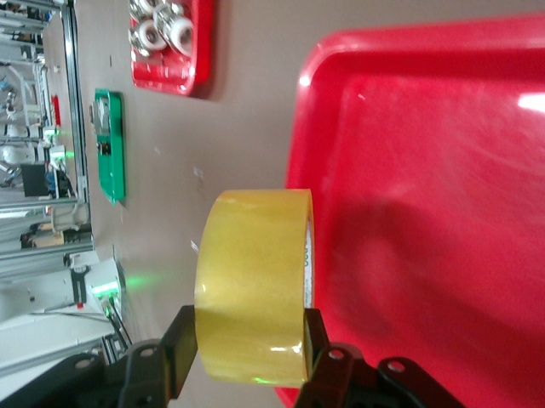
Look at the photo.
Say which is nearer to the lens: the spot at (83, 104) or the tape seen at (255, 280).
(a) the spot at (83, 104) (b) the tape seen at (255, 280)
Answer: b
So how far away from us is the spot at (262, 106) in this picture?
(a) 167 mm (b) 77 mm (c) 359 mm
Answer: c
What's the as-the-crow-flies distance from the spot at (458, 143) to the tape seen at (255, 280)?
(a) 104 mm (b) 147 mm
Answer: b
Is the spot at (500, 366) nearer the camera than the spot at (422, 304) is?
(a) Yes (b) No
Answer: a
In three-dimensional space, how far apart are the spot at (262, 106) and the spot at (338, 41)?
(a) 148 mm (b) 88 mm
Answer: a
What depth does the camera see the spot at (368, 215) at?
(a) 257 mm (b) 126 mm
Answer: a
